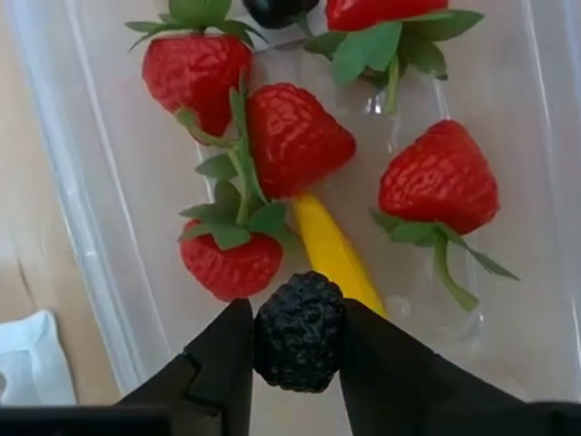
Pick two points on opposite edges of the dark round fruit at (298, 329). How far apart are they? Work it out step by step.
True size ≈ 2.7 cm
Edge pixels: (293, 389), (304, 274)
Size in the image = √((304 - 293)² + (389 - 274)²) = 116 px
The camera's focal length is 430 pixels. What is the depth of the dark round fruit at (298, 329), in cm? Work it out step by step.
Depth = focal length × true size / size in the image = 430 × 2.7 / 116 = 10.0 cm
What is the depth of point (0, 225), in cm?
19.9
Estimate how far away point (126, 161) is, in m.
0.186
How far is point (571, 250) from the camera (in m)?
0.157
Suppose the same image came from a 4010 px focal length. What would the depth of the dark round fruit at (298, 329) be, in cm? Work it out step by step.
Depth = focal length × true size / size in the image = 4010 × 2.7 / 116 = 93.3 cm
